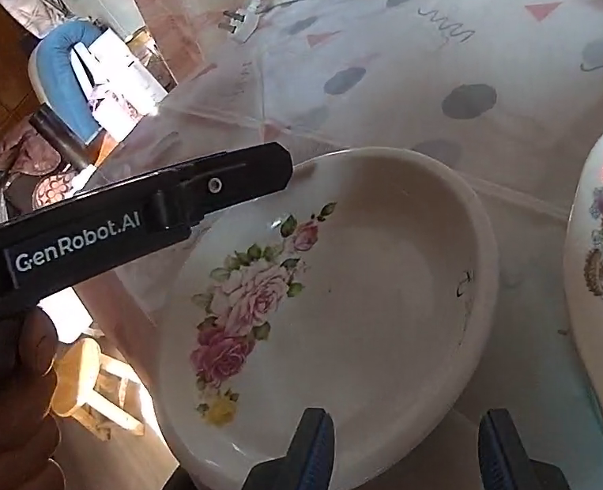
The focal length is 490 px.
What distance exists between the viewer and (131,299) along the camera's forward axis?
0.29 metres

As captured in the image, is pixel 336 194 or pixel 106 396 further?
pixel 106 396

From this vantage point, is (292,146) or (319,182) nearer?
(319,182)

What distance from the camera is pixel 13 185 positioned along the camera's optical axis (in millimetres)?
2136

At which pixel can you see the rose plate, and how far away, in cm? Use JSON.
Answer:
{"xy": [337, 310], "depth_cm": 20.1}

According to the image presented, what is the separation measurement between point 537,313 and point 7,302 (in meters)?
0.16

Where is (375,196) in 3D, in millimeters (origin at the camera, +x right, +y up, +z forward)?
(33, 22, 216)

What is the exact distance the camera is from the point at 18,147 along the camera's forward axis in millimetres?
2131

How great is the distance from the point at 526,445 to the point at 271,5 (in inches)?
21.22

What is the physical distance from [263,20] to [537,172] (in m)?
0.41

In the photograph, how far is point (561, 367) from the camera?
0.14m

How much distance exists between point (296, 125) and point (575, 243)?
0.22 metres

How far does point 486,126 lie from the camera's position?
22.5 cm

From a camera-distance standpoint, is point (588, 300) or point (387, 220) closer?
point (588, 300)

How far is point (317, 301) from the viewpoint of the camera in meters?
0.21

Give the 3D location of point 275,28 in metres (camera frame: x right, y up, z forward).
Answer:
(-0.035, 0.221, 0.467)

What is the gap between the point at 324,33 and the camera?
395 mm

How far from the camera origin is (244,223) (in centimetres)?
24.3
